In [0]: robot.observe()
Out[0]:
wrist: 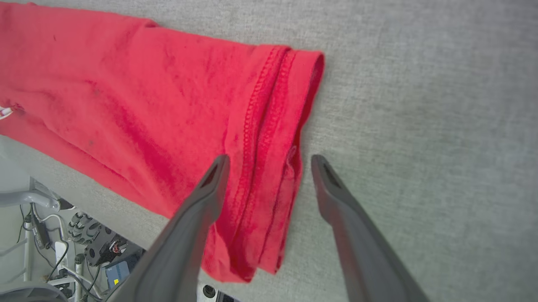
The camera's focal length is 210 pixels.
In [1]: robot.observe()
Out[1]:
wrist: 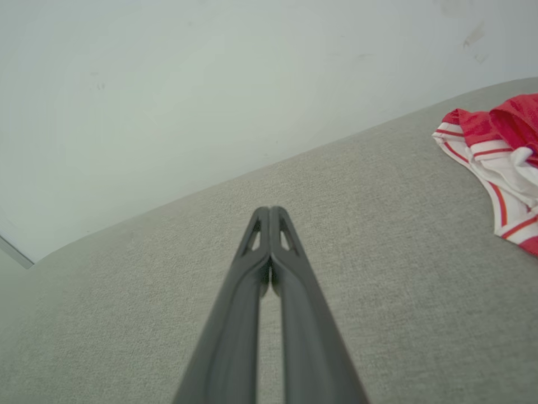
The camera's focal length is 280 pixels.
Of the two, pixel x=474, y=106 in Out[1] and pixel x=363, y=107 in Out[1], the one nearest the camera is pixel x=474, y=106 in Out[1].
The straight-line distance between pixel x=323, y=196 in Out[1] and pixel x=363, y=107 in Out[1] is 37.6 cm.
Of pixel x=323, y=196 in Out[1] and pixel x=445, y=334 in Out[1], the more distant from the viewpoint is pixel x=323, y=196 in Out[1].
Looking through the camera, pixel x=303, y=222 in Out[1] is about 29.3 cm away.
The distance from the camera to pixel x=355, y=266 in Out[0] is 6.2 cm.
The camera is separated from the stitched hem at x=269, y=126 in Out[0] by 11.0 cm.
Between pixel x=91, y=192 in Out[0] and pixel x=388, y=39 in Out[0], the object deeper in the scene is pixel x=91, y=192 in Out[0].
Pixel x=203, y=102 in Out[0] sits 12.6 cm from the camera.
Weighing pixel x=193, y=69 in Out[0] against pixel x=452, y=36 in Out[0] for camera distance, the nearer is pixel x=452, y=36 in Out[0].
